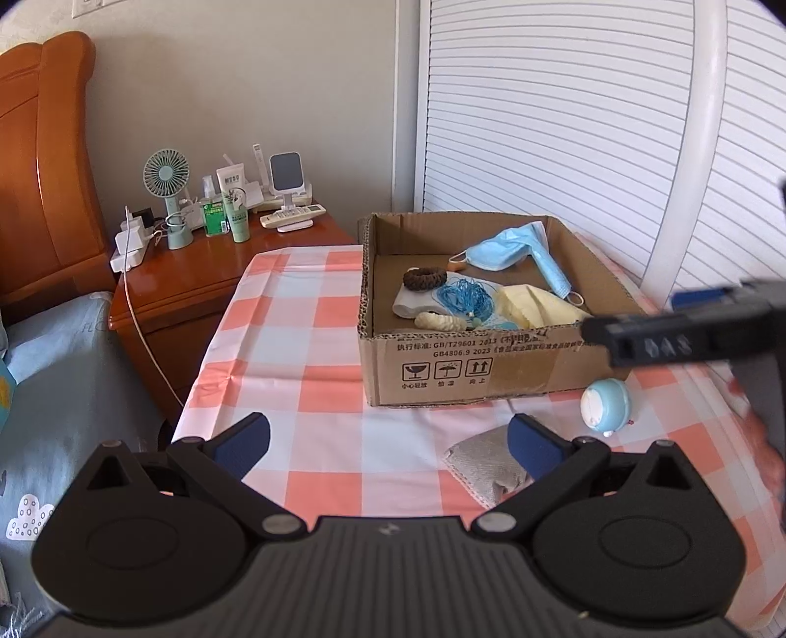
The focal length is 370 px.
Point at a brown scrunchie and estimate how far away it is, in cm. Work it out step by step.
Pixel: (418, 280)
Opposite edges: (402, 280), (446, 278)
Size in pixels = √((446 - 402)² + (280 - 278)²) = 44 px
Physical size ≈ 4.6 cm
Distance from the camera = focal length · physical size / size in pixels = 370 · 4.6 / 44 = 38.7 cm
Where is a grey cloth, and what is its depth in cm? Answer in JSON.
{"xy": [481, 464], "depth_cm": 23.6}
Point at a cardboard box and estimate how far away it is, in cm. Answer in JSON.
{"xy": [473, 366], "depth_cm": 27.5}
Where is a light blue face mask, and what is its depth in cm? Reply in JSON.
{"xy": [497, 253], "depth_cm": 41.3}
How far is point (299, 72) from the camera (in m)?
0.743
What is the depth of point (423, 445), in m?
0.276
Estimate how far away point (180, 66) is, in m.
0.591
